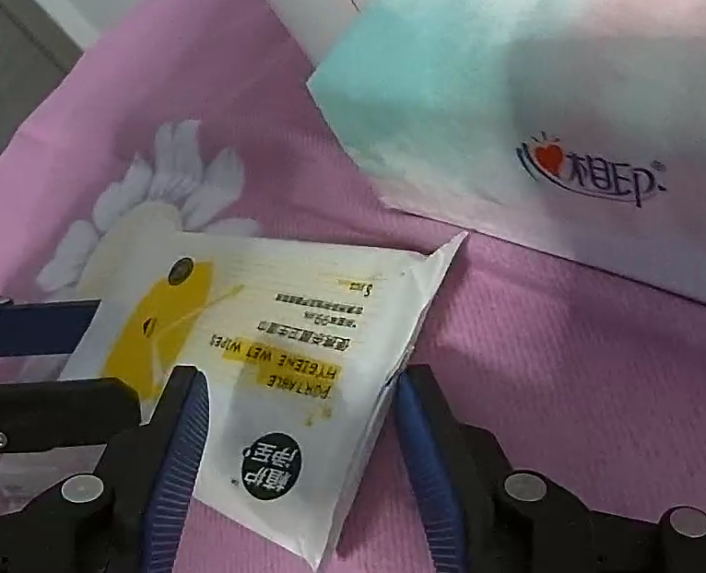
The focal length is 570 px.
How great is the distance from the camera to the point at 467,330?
0.423 feet

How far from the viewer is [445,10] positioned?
0.102 m

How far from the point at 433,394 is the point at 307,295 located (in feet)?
0.160

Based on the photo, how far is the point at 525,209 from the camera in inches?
4.34

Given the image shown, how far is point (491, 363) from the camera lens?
0.122m

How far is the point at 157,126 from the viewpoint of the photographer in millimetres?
263

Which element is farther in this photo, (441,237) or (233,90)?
(233,90)

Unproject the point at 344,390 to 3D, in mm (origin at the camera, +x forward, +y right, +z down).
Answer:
(123, -2, 23)

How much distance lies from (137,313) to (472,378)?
0.109 metres

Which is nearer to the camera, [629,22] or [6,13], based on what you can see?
[629,22]

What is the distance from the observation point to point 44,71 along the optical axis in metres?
1.176

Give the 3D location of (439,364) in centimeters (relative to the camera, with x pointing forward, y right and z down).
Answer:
(12.8, 2.0, 1.8)

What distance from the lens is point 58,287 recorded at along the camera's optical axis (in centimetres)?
23.1

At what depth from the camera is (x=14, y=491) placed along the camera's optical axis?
16.2cm

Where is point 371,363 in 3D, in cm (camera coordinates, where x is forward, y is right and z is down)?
(12.5, 0.4, 1.7)

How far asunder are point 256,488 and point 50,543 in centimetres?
6.6

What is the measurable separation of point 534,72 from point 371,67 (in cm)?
3.6

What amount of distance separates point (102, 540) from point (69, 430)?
70 mm

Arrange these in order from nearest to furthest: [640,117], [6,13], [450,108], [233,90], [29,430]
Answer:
[640,117]
[450,108]
[29,430]
[233,90]
[6,13]

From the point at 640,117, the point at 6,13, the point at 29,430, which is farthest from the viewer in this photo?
the point at 6,13

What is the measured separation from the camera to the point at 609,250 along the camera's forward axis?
104 millimetres

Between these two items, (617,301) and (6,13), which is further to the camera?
(6,13)

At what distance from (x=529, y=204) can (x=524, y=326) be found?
0.094 ft
